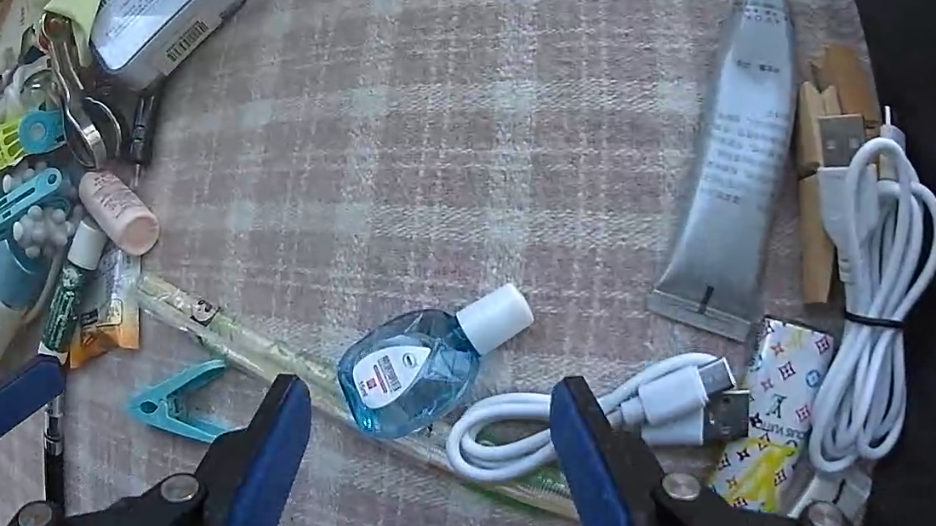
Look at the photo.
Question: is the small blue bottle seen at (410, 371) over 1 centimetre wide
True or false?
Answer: True

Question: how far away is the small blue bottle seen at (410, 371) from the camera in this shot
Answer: 13.2 centimetres

